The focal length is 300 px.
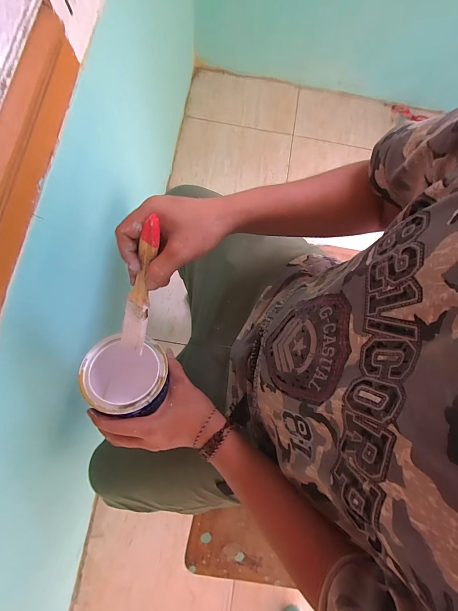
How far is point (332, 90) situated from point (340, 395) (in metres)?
1.244

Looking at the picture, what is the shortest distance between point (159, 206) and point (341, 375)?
222 mm

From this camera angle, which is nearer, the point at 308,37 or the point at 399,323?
the point at 399,323

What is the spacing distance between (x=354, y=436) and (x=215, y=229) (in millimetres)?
211

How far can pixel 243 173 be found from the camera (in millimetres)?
1042

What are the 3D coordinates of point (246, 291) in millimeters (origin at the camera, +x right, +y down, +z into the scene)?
(27, -21, 453)

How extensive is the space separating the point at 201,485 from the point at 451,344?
38.4cm

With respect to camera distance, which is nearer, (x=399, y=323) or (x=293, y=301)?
(x=399, y=323)

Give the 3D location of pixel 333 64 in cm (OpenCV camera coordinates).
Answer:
(35.6, -81.6, 101.3)

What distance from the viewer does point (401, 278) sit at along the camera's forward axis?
0.210 metres

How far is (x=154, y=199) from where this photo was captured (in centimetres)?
29.3

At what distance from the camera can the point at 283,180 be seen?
1031 mm

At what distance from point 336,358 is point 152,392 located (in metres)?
0.211

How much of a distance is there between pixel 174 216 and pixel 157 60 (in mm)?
862

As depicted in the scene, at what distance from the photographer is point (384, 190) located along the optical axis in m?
0.311

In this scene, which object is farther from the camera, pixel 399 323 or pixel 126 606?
pixel 126 606

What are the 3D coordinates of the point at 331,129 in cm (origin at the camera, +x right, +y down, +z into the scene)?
(35.5, -60.8, 103.4)

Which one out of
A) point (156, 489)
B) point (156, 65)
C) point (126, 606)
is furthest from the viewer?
point (156, 65)

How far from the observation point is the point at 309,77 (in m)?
1.057

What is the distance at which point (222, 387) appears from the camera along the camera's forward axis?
1.421 ft

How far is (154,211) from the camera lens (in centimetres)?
28.3

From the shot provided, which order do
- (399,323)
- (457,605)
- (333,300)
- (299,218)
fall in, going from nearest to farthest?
1. (457,605)
2. (399,323)
3. (333,300)
4. (299,218)

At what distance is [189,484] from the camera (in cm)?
42.8
